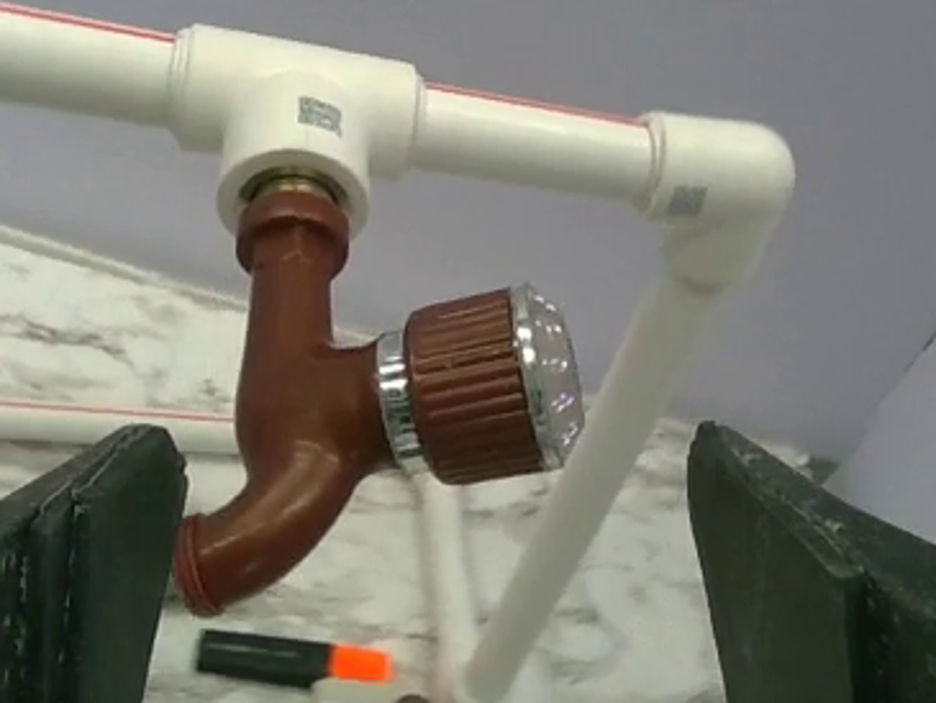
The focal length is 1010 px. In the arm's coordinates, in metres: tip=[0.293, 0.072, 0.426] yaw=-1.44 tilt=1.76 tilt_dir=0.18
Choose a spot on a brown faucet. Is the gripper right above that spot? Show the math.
Brown faucet: pixel (447, 393)
Spot straight below the gripper: below the picture
Offset right in the picture ≈ 0.007 m
Offset up in the picture ≈ 0.038 m
Picture right, in the arm's axes = (cos(yaw), sin(yaw)) = (cos(-1.44), sin(-1.44)) = (0.130, -0.991)
Picture up, in the arm's axes = (-sin(yaw), cos(yaw)) = (0.991, 0.130)
Move = offset right × picture right + offset up × picture up = 0.007 × (0.130, -0.991) + 0.038 × (0.991, 0.130) = (0.039, -0.002) m
New position = tip + move = (0.293, 0.072) + (0.039, -0.002) = (0.332, 0.070) m
Distance to move = √(0.039² + (-0.002)²) = 0.039 m
Lined up (within 0.02 m)? 0.039 ≥ 0.02, so no
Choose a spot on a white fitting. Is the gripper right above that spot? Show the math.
White fitting: pixel (727, 175)
Spot straight below the gripper: below the picture
Offset right in the picture ≈ 0.090 m
Offset up in the picture ≈ 0.152 m
Picture right, in the arm's axes = (cos(yaw), sin(yaw)) = (cos(-1.44), sin(-1.44)) = (0.130, -0.991)
Picture up, in the arm's axes = (-sin(yaw), cos(yaw)) = (0.991, 0.130)
Move = offset right × picture right + offset up × picture up = 0.090 × (0.130, -0.991) + 0.152 × (0.991, 0.130) = (0.162, -0.069) m
New position = tip + move = (0.293, 0.072) + (0.162, -0.069) = (0.455, 0.003) m
Distance to move = √(0.162² + (-0.069)²) = 0.176 m
Lined up (within 0.02 m)? 0.176 ≥ 0.02, so no
